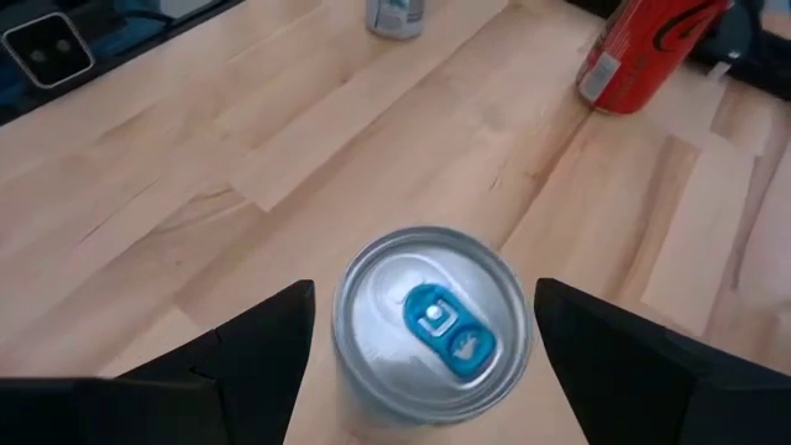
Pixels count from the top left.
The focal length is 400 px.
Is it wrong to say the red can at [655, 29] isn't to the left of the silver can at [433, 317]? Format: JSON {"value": "no"}
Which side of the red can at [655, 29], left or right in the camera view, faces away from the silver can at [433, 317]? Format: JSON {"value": "right"}
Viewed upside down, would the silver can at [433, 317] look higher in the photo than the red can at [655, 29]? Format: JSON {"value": "yes"}
